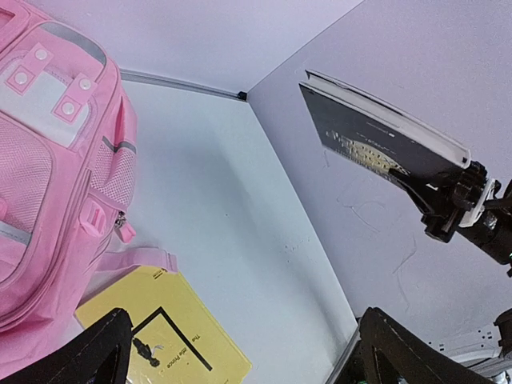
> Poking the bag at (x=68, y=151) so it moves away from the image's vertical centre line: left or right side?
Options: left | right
right
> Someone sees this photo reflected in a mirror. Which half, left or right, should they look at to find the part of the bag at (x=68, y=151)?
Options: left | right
right
